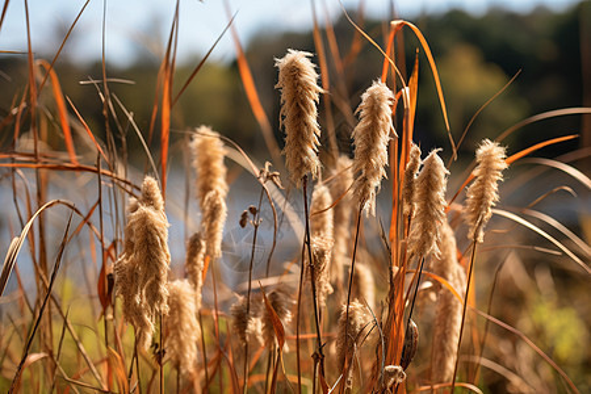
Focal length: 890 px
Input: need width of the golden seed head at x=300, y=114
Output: 4.0 cm
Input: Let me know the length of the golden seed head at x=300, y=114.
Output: 14.3 cm
